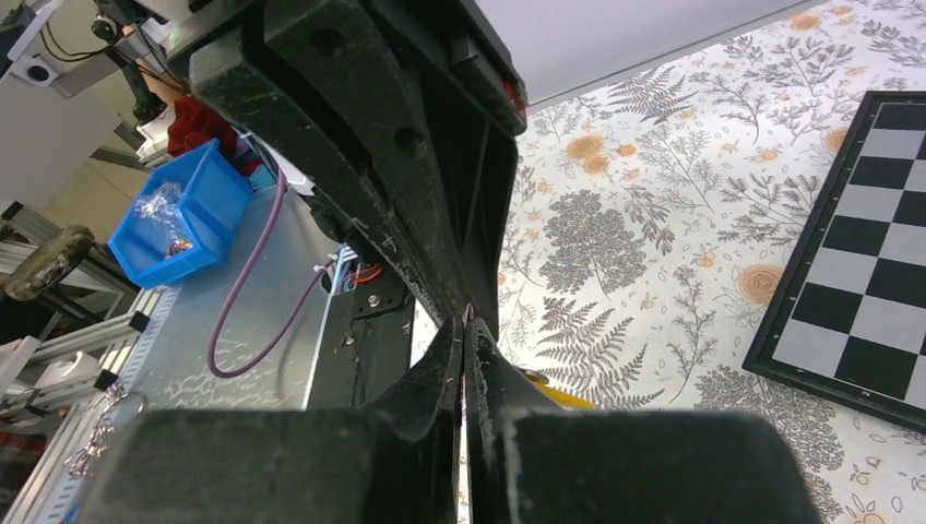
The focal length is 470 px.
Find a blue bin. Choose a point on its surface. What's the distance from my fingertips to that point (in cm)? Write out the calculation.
Where the fingertips would meet: at (464, 325), depth: about 14.9 cm
Blue bin: at (185, 210), depth: about 73.3 cm
Forward = object depth - fingertip depth = 73.3 - 14.9 = 58.4 cm
Right of the fingertips: about -44.1 cm
Down from the fingertips: about -10.8 cm
Distance = sqrt(forward^2 + right^2 + down^2) = sqrt(58.4^2 + (-44.1)^2 + (-10.8)^2) = 74.0 cm
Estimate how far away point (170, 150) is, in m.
0.92
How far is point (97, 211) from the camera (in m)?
2.32
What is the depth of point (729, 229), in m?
0.43
